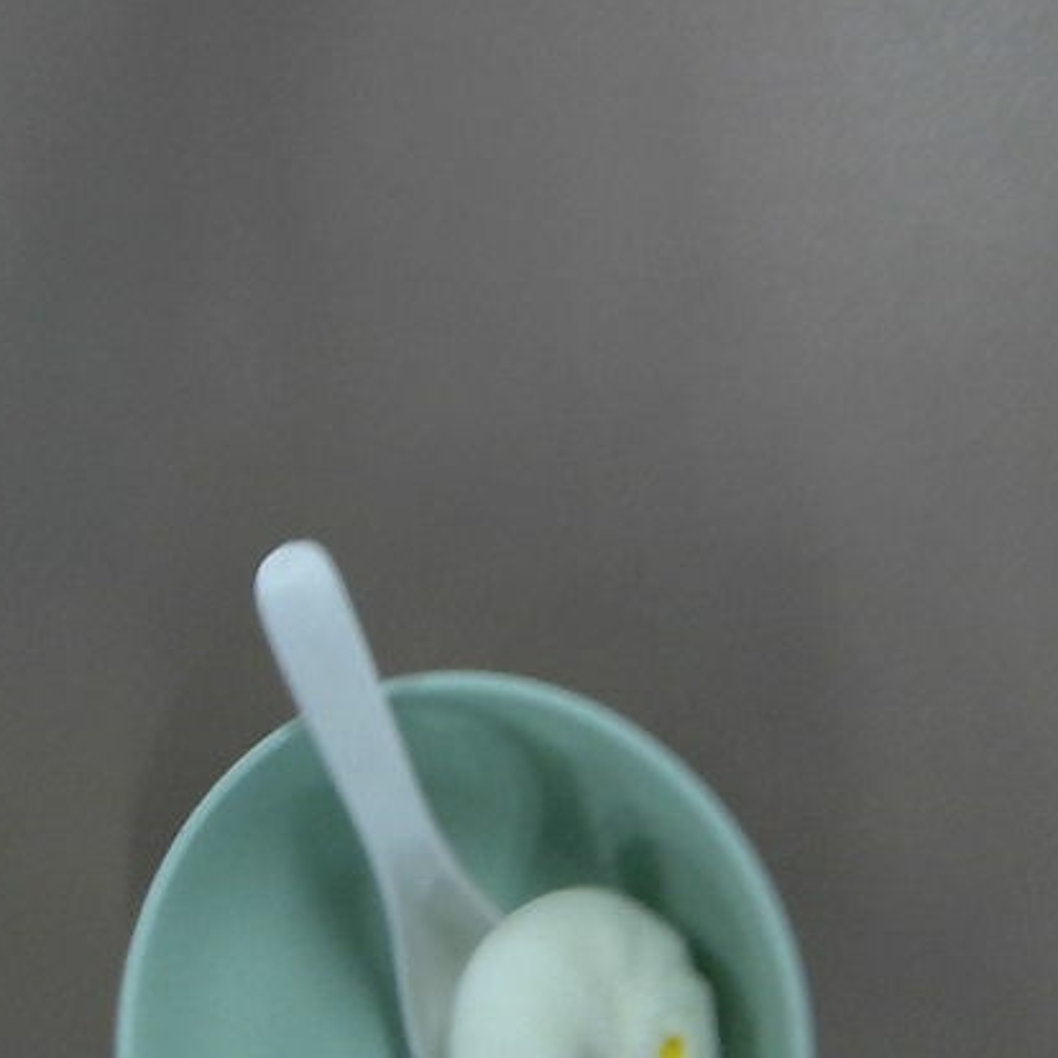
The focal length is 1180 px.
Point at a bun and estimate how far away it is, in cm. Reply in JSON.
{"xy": [583, 985], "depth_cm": 22.3}
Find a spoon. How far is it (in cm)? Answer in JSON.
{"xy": [351, 724], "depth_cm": 24.7}
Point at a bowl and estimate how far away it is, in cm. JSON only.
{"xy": [210, 903], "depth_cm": 24.7}
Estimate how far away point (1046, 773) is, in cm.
26.6
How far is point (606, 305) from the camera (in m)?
0.31
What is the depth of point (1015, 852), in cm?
26.2
